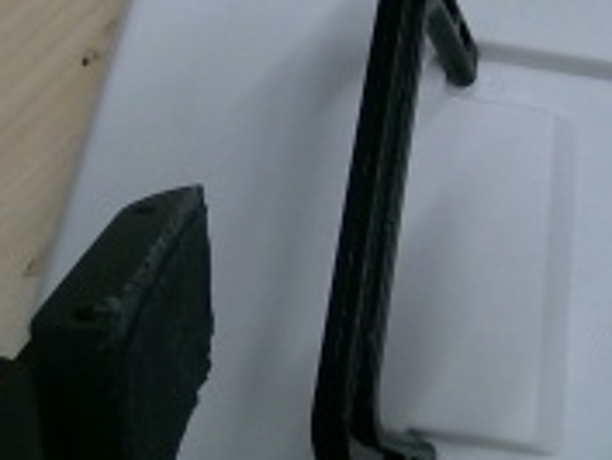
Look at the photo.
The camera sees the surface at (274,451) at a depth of 6in.
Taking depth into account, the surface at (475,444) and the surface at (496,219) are 2in apart.
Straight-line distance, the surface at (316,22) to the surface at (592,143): 3in.
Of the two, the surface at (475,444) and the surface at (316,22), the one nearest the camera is the surface at (475,444).
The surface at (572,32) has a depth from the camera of 7in.
